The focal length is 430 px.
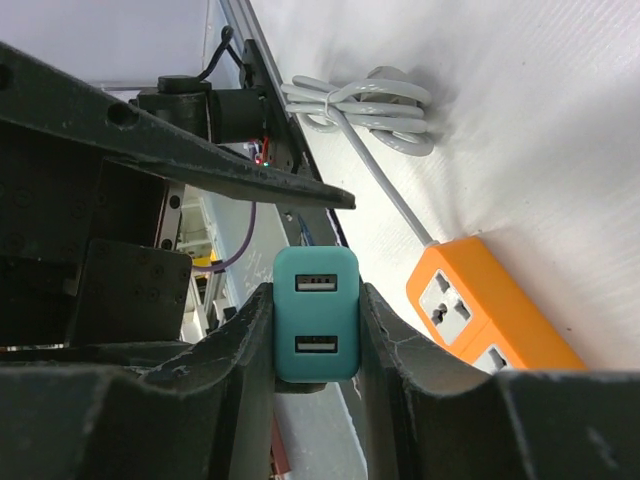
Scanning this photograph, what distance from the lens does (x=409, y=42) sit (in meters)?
0.279

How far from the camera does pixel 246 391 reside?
71mm

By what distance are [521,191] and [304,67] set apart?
0.910 feet

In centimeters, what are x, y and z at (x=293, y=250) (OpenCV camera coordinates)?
(-0.8, 0.3, 12.8)

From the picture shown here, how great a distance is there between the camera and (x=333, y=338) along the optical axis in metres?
0.126

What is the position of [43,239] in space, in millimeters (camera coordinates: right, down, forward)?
(-91, 0, 141)

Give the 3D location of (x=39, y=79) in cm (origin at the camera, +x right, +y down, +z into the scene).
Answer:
(-8.1, -4.6, 12.4)

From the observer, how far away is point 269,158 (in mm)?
526

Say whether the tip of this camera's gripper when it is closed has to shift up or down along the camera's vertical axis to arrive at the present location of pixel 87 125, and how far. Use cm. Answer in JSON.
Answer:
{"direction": "up", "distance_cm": 5.2}

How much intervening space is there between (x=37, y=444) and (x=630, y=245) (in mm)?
208

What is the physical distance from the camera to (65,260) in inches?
5.81

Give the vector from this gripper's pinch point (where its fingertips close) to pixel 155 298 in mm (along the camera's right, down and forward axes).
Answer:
(-68, 7, 31)

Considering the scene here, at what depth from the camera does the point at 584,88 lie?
183 millimetres

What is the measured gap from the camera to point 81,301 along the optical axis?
157 millimetres

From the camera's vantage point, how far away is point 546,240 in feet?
0.694

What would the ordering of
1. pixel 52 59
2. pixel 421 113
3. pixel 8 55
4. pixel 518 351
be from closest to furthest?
pixel 8 55
pixel 518 351
pixel 421 113
pixel 52 59

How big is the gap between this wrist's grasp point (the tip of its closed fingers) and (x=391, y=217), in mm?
192

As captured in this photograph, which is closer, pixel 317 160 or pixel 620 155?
pixel 620 155

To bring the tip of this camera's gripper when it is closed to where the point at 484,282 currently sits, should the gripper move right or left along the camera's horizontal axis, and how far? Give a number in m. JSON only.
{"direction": "right", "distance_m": 0.089}

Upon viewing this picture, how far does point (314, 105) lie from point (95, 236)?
0.700 ft

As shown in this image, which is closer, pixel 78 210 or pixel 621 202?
pixel 78 210

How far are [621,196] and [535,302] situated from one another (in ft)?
0.229

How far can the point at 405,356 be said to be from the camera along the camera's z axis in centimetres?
8.3

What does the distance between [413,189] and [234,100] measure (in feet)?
0.894

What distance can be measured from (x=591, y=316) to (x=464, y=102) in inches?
5.14

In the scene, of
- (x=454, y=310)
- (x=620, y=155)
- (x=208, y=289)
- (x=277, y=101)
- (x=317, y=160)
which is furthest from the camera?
(x=208, y=289)

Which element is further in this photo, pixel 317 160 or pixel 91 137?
pixel 317 160
